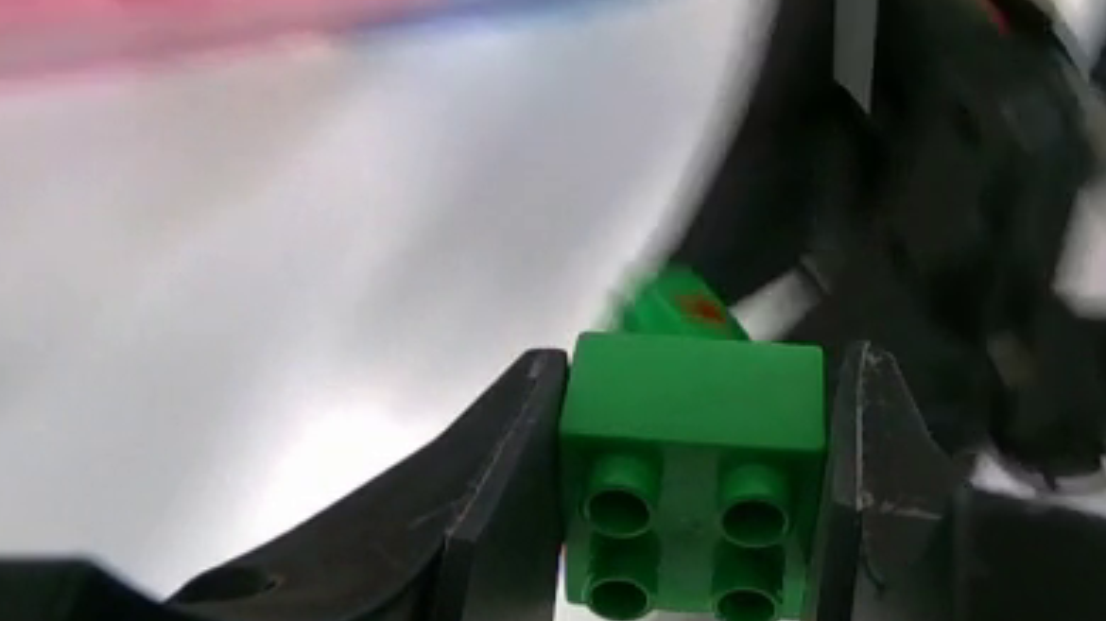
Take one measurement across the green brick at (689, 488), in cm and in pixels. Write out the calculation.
Physical size: about 3.4 cm
Edge pixels: (681, 609), (700, 338)
Size in pixels = sqrt((700 - 681)^2 + (609 - 338)^2) = 272 px
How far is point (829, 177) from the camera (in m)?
0.28
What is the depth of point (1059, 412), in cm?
54.8
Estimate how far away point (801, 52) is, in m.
0.25
